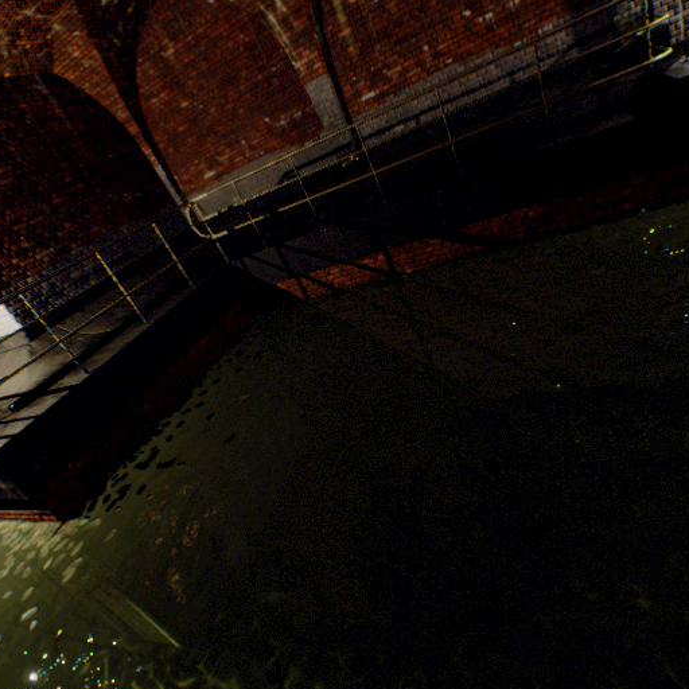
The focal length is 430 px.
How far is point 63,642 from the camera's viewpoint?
8.27 m

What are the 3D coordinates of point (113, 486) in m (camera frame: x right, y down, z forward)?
(-3.12, 1.92, 5.93)

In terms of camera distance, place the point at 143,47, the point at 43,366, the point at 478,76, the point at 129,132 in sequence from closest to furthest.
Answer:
the point at 43,366
the point at 478,76
the point at 143,47
the point at 129,132

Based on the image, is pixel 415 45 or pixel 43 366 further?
pixel 415 45

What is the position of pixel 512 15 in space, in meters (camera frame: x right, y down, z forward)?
(2.71, -5.33, 6.79)

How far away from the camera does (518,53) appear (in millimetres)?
7038

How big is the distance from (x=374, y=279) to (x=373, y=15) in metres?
4.58

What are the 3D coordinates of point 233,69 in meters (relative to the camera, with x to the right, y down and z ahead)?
(-2.25, -5.59, 8.60)

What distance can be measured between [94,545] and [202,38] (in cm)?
913

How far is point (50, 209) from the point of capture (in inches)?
315

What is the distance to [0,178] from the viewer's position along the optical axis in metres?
7.36

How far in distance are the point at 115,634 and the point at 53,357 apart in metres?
4.89

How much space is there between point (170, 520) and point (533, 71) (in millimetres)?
9311

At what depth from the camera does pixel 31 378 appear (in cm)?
641

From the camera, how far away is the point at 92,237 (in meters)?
8.62

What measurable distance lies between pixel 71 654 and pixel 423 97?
12.0m

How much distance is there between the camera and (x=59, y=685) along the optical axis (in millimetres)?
7827

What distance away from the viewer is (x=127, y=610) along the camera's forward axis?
6681 millimetres

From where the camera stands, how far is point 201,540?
700 cm

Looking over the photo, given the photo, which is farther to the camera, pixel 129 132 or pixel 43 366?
pixel 129 132

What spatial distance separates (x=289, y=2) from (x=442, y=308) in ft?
19.5

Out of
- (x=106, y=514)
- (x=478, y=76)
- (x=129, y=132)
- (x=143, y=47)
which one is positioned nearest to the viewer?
(x=106, y=514)

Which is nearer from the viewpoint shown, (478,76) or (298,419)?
(478,76)
